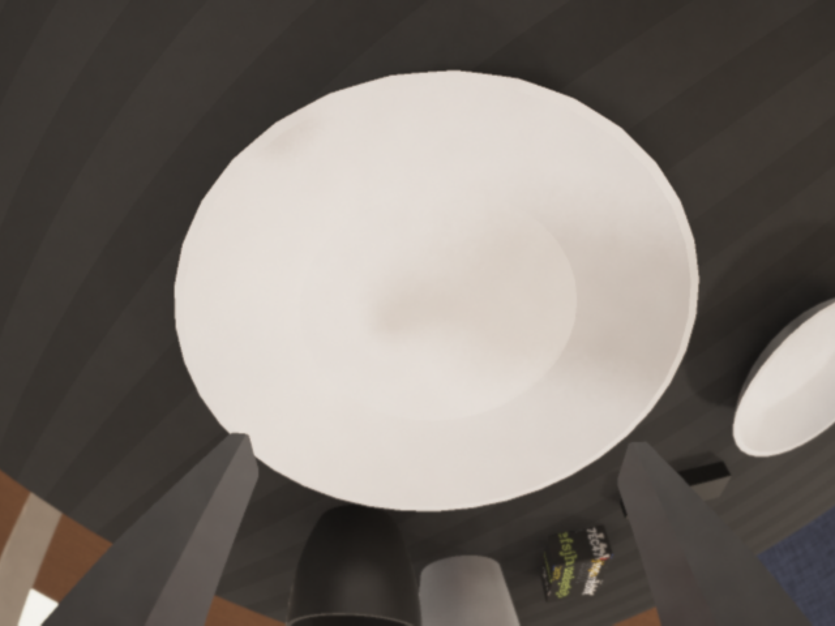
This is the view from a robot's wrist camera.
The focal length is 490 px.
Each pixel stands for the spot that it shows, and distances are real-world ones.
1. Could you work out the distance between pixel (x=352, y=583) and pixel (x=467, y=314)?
0.130 m
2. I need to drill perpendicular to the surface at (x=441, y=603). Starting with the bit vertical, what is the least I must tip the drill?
82 degrees
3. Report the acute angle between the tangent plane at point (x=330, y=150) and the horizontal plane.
33 degrees
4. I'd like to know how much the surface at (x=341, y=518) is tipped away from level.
71 degrees
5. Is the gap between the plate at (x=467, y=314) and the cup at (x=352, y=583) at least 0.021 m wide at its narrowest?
yep
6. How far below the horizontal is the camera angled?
56 degrees
